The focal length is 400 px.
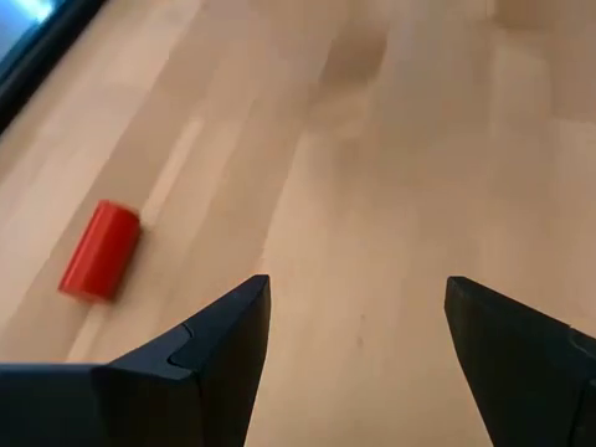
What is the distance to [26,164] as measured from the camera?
313 mm

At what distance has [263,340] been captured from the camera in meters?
0.097

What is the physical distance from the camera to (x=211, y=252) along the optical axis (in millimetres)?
266

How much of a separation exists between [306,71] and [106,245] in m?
0.212

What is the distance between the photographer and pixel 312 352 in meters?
0.231

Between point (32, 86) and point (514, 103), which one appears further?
point (32, 86)

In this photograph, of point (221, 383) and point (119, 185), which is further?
point (119, 185)

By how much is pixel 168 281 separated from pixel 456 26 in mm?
330

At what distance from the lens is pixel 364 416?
0.213 m

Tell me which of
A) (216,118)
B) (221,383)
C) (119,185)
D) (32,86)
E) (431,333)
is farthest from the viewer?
(32,86)

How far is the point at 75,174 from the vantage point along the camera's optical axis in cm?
30.6

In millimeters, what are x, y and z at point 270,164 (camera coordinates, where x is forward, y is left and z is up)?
(298, 20, 43)

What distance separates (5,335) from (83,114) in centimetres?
18.1

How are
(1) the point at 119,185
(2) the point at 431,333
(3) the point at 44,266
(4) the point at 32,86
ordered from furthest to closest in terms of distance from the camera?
1. (4) the point at 32,86
2. (1) the point at 119,185
3. (3) the point at 44,266
4. (2) the point at 431,333

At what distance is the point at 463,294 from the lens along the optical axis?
92 millimetres

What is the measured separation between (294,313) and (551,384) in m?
0.187

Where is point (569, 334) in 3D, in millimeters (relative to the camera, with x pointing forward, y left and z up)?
(70, -49, -20)

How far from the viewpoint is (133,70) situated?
1.176ft

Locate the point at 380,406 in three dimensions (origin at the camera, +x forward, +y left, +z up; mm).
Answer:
(215, -45, -99)

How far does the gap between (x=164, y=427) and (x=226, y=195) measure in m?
0.244

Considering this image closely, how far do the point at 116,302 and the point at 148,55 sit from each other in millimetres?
232

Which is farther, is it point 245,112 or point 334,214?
point 245,112

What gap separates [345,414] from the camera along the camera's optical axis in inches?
8.45
